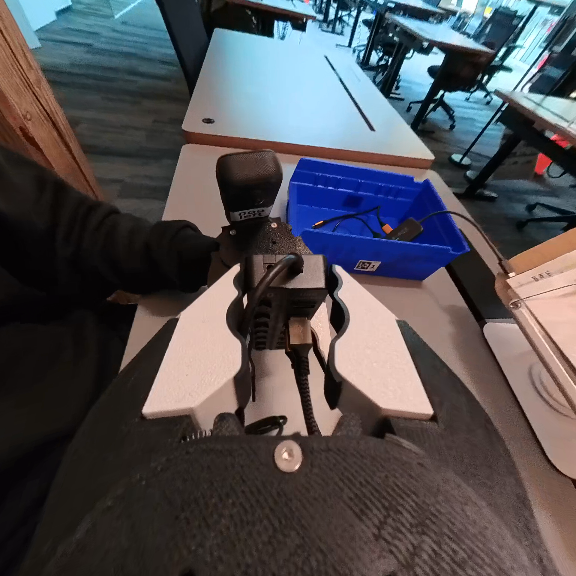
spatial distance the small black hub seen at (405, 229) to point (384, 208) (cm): 15
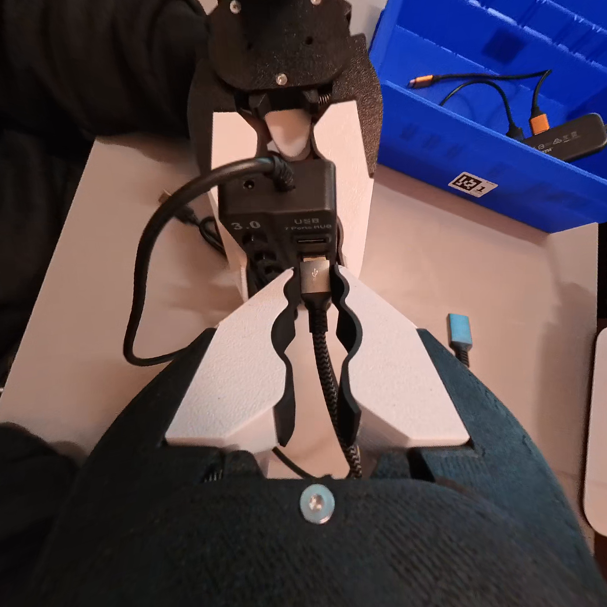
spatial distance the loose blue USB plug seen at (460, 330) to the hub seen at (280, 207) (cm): 27
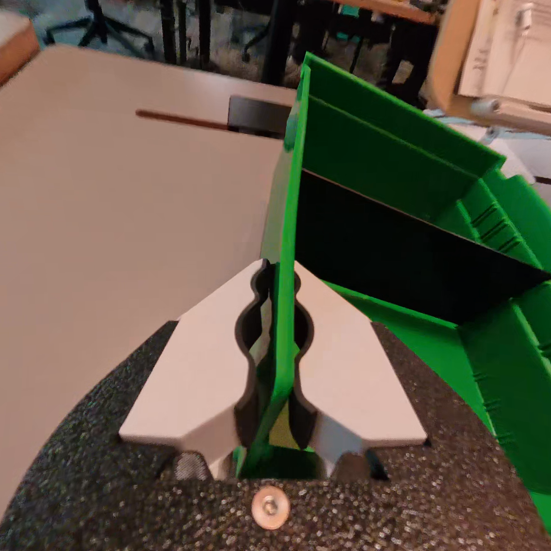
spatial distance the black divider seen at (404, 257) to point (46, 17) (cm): 337
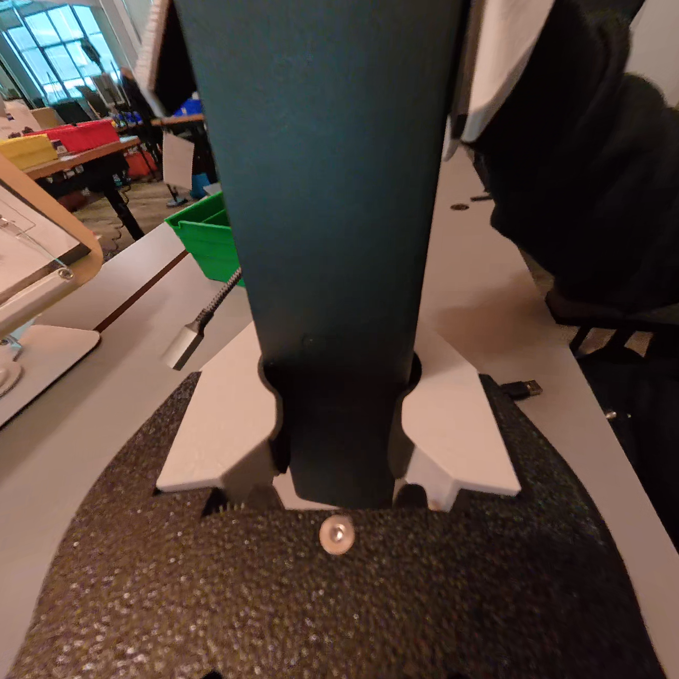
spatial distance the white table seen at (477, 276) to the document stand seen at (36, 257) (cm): 52
